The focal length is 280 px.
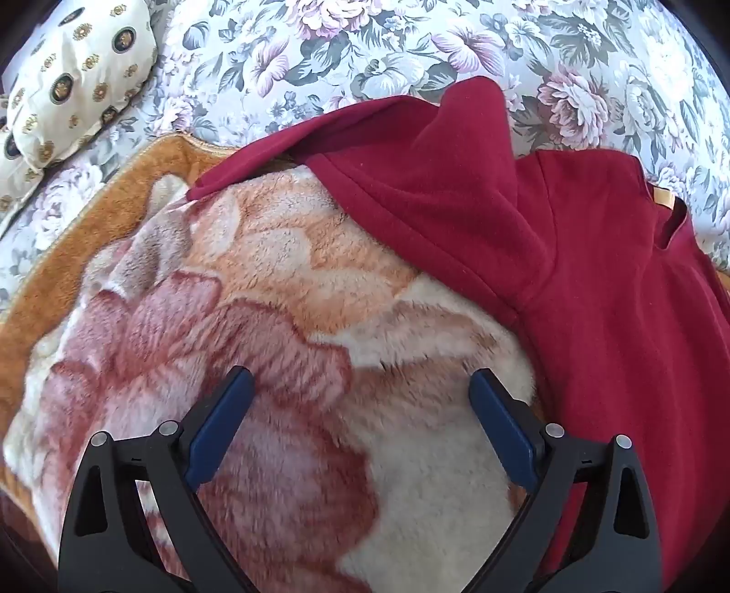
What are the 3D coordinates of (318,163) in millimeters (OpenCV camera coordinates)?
(-34, -106, 201)

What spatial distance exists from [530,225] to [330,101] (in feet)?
0.700

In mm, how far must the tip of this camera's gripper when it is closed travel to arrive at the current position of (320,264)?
65

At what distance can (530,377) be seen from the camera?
0.369ft

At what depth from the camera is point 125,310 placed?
0.147 m

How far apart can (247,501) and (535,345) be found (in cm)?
14.4

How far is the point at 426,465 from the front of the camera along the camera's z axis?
0.094m

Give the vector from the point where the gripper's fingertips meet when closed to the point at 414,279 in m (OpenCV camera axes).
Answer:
(0.028, -0.045, 0.018)

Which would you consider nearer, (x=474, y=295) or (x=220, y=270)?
(x=474, y=295)

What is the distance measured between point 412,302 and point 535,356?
0.067 metres

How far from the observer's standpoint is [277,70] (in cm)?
20.9

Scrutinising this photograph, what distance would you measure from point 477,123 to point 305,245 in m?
0.129

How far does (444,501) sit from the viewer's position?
0.085 metres

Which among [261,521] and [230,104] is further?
[230,104]

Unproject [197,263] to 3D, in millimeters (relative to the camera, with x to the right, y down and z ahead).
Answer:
(-114, -24, 171)

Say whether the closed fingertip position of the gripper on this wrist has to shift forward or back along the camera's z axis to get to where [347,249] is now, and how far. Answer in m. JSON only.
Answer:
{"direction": "forward", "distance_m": 0.033}

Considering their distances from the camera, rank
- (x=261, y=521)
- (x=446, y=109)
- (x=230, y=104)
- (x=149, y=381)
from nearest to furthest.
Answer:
(x=261, y=521) → (x=149, y=381) → (x=446, y=109) → (x=230, y=104)

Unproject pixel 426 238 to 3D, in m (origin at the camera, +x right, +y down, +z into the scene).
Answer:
(0.034, -0.031, 0.142)

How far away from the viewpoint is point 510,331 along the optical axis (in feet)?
0.417

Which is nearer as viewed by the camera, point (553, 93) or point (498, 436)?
point (498, 436)

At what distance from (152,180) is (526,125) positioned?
1.285ft

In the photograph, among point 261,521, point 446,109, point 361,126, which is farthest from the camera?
point 361,126

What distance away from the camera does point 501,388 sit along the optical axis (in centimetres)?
9.2

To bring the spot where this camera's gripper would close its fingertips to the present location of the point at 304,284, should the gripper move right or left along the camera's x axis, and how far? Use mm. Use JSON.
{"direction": "left", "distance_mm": 30}

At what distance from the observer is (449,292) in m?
0.142

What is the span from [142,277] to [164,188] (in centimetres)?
15.9

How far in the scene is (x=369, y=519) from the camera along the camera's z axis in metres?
0.082
